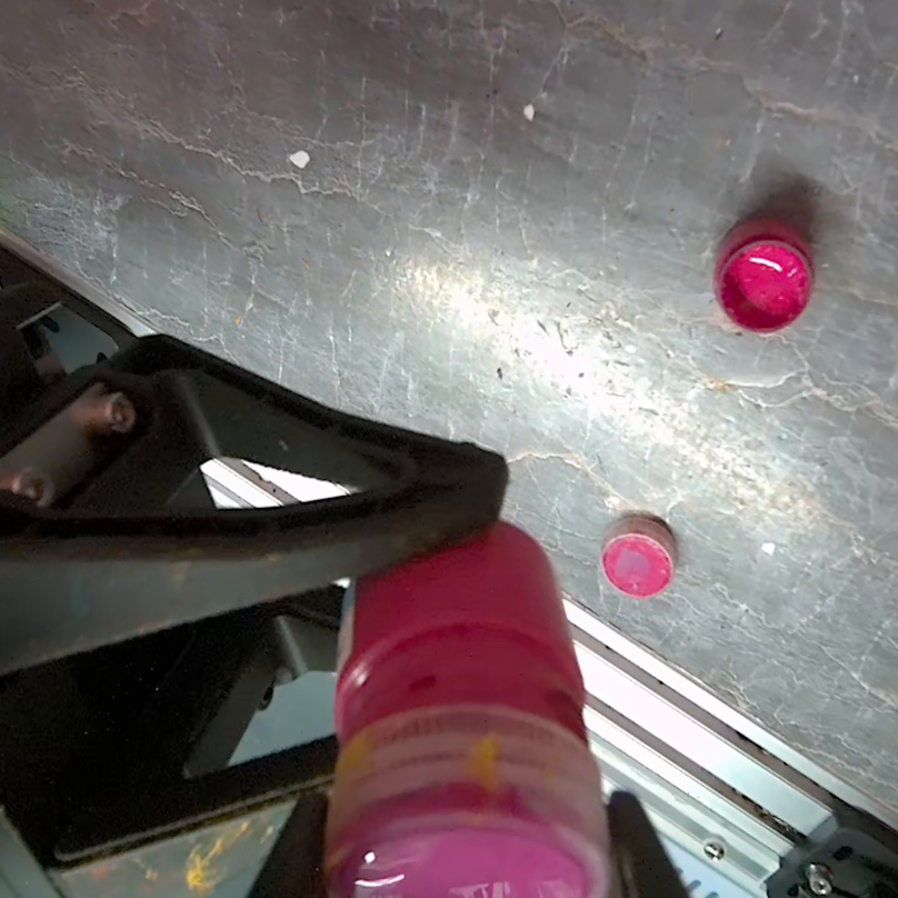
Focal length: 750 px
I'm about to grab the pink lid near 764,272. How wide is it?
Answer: 3.1cm
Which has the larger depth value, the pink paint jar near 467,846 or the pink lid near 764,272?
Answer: the pink lid
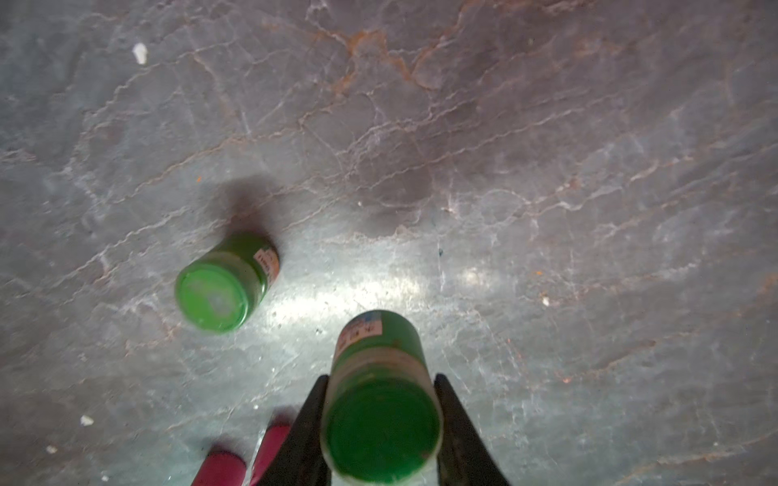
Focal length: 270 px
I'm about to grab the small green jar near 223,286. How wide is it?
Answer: 3.1cm
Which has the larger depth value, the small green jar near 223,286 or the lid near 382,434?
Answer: the small green jar
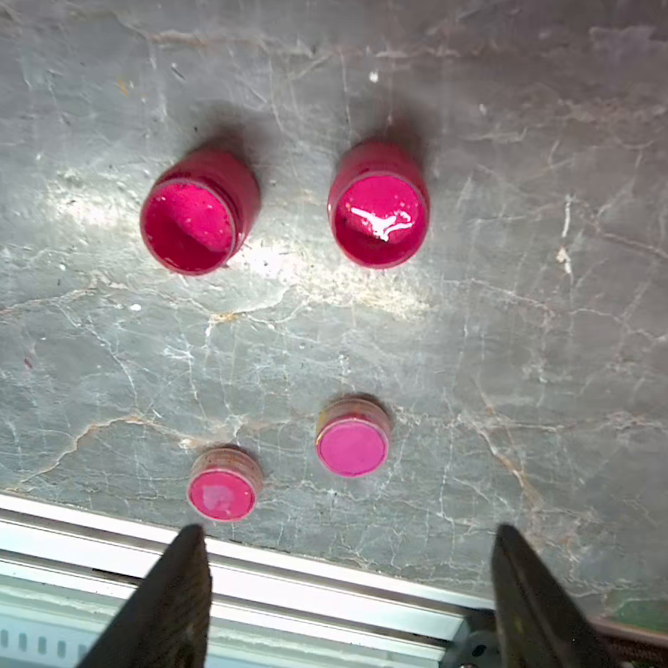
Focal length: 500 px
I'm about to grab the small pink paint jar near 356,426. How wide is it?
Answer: 3.2cm
